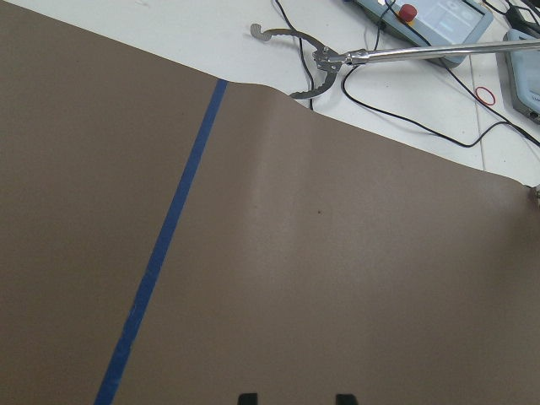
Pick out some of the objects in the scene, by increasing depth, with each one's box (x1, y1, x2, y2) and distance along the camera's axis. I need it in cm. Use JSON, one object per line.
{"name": "brown paper sheet", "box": [0, 3, 540, 405], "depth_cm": 33.0}
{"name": "metal clamp", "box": [251, 24, 540, 99], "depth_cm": 58.0}

